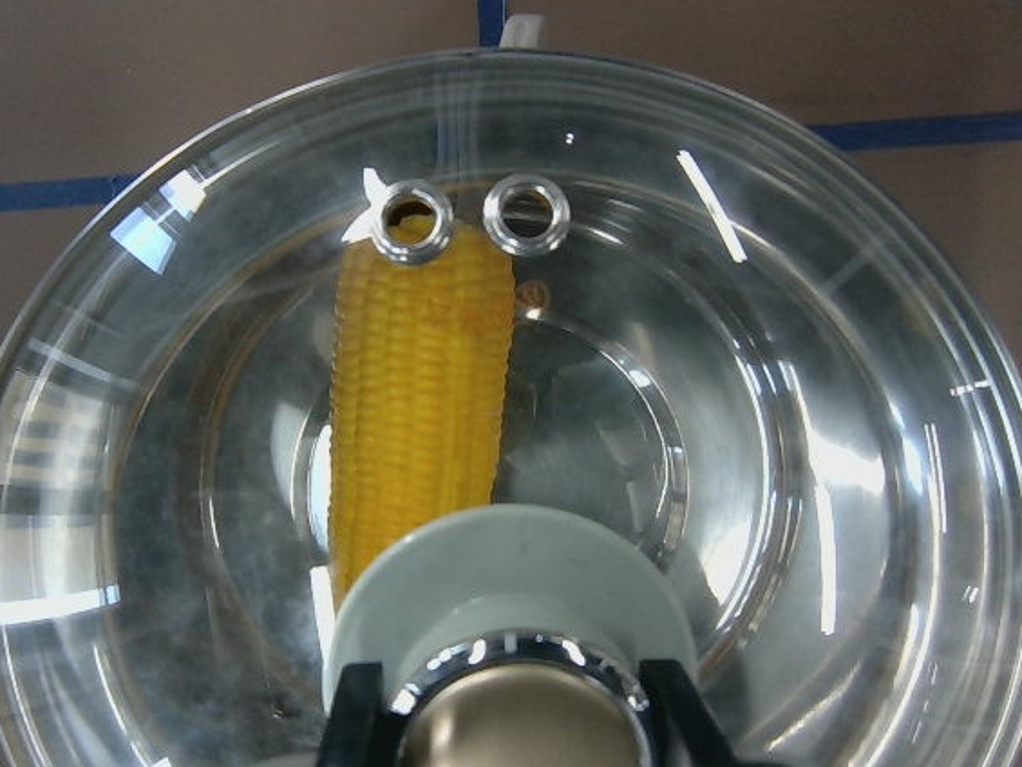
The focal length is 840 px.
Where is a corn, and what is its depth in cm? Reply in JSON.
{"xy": [416, 400], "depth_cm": 22.6}
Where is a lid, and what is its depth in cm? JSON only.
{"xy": [769, 418], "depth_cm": 26.3}
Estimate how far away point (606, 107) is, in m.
0.180
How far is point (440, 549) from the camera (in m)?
0.152
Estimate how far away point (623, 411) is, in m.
0.289
